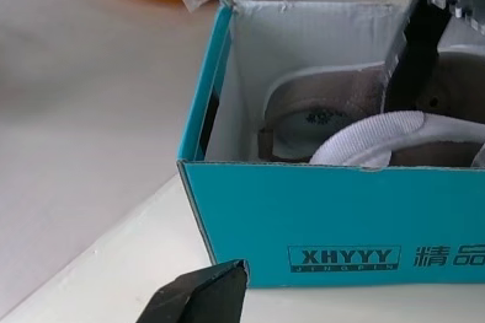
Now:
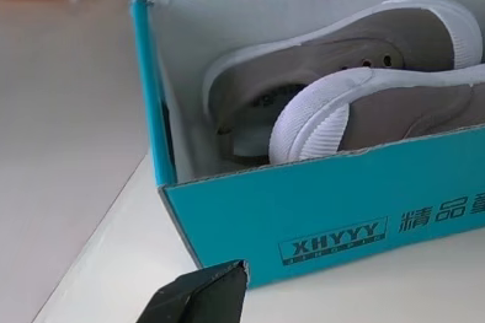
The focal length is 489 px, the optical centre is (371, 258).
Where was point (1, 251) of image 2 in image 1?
[58, 206]
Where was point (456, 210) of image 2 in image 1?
[476, 257]
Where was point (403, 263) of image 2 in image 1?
[412, 299]
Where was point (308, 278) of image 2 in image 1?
[314, 291]
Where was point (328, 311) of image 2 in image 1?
out of view
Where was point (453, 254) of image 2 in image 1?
[466, 303]
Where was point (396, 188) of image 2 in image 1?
[412, 217]
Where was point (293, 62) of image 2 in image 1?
[350, 84]
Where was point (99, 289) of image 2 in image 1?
[124, 257]
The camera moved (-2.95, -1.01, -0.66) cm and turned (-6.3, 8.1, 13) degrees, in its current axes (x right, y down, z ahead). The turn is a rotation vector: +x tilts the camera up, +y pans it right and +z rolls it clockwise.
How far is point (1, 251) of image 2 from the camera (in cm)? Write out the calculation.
Match in image 1: (58, 206)
Lens distortion: too large to triangulate
Depth by eye ≈ 26.6 cm
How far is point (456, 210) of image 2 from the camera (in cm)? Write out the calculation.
Match in image 1: (476, 257)
Lens distortion: small
With the camera's turn undone = (476, 257) rotated by (6.3, -8.1, -13) degrees = (398, 188)
Disparity in x = 398 - 456 = -58 px
Pixels from centre = 398 - 371 = 27 px
Depth = (focal length * move right - pixels from centre * move ahead) / disparity = (489 * (-2.95) - 27 * (-0.66)) / (-58) = (-1442.55 - (-17.82)) / (-58) = -1424.73 / (-58) = 24.6 cm
